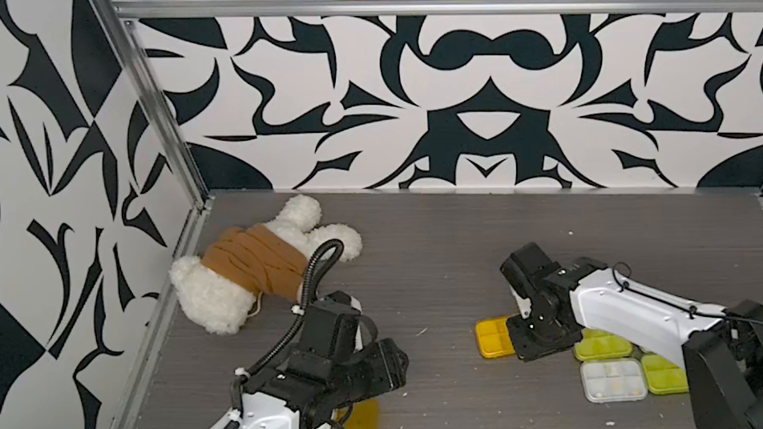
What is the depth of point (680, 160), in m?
1.235
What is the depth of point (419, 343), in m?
1.016
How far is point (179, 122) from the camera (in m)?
1.141
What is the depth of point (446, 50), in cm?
103.8
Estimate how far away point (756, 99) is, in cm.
112.0
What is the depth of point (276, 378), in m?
0.636
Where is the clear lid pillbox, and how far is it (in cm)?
(603, 382), 96.1 cm
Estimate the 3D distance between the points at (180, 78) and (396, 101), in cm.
37.7
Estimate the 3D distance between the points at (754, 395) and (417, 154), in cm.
82.4
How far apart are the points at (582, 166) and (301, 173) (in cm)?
57.2
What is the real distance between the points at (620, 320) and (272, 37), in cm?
74.7
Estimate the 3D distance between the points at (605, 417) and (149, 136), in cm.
93.4
